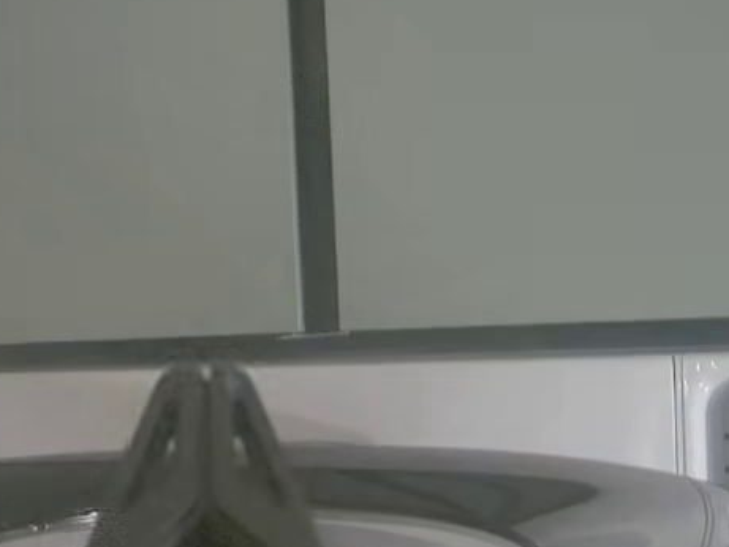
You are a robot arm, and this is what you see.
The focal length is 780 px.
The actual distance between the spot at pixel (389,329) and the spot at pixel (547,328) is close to four inches.
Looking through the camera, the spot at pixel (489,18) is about twenty-three inches away.
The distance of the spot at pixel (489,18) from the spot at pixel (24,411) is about nineteen inches.
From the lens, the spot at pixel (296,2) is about twenty-four inches away.
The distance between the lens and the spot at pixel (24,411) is twenty-five inches.
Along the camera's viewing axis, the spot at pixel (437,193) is twenty-three inches out.
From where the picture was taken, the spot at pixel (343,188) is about twenty-four inches away.
